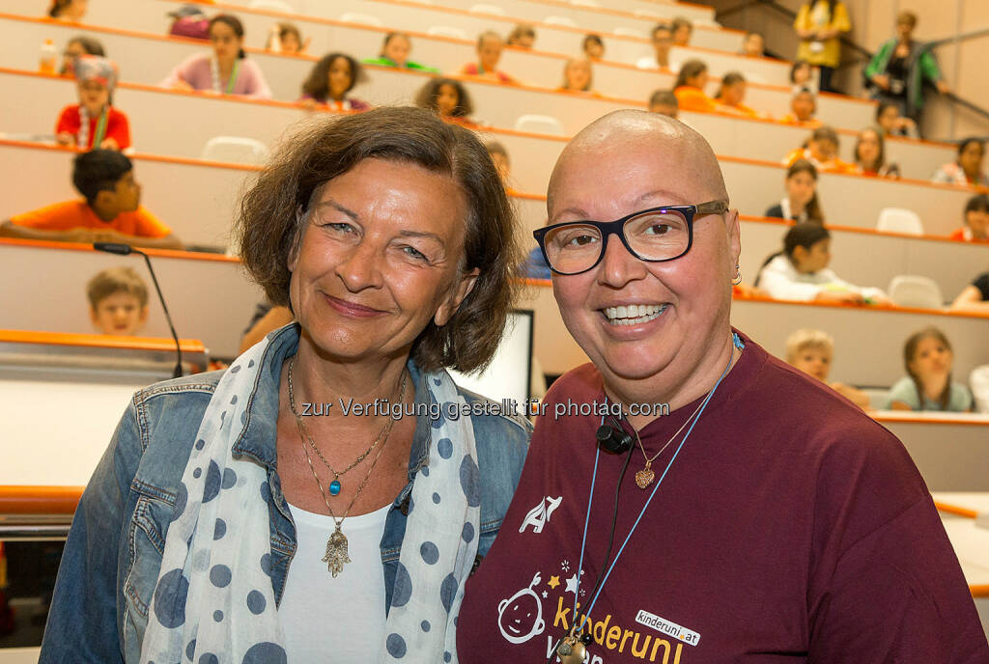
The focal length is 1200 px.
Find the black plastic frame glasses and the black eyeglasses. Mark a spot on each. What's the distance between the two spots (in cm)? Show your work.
Black plastic frame glasses: at (621, 233), depth ≈ 88.2 cm
Black eyeglasses: at (631, 231), depth ≈ 88.5 cm
Offset in the image plane ≈ 0.8 cm
Depth offset = 88.5 − 88.2 = 0.3 cm
Straight-line distance = √(offset in the image plane² + depth offset²) = √(0.8² + 0.3²) = 0.9 cm
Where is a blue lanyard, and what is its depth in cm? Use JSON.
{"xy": [648, 501], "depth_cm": 88.1}
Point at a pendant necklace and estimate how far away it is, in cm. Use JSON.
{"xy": [338, 538], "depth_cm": 98.3}
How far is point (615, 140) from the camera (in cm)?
88.8
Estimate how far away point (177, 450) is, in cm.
97.1
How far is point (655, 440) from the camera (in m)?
0.903
